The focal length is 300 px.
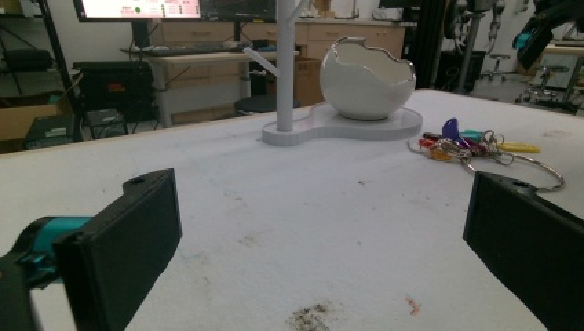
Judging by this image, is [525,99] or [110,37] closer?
[110,37]

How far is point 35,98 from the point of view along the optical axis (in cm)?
214.8

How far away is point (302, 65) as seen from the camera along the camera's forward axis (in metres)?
2.196

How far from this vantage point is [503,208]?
3.06 inches

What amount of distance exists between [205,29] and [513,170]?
7.508 ft

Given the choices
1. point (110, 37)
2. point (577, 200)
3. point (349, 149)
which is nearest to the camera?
point (577, 200)

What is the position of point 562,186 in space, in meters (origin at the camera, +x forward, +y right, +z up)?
(0.280, 0.257, -0.021)

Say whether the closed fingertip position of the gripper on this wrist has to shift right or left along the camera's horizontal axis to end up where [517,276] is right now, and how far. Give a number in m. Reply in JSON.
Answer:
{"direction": "right", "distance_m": 0.045}

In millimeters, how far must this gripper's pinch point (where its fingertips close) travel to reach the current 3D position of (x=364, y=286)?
87

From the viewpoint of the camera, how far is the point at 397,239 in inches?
8.02

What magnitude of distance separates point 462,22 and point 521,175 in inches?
155.61

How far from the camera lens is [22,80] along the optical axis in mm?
2422

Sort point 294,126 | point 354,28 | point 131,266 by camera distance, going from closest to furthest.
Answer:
point 131,266 → point 294,126 → point 354,28

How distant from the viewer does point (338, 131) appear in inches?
15.54

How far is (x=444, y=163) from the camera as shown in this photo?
0.323 m

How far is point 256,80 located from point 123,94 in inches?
40.39

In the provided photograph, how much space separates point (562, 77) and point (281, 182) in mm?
4584

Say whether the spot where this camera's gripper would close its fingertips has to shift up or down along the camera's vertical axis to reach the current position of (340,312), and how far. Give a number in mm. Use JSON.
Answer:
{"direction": "down", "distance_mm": 68}

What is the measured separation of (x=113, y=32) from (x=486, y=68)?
4.866 meters

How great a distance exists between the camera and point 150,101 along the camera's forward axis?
2.245 meters

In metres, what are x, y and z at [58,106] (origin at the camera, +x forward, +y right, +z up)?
(2.001, -1.572, 0.389)

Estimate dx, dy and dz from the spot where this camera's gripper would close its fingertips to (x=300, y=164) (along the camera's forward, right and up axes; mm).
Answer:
(203, 0, 6)

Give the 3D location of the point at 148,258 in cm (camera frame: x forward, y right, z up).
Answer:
(7.3, -3.5, -2.3)

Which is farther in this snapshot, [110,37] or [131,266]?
[110,37]

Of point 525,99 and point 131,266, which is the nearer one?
point 131,266

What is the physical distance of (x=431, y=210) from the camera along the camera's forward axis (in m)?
0.239

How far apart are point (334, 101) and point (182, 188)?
9.59 inches
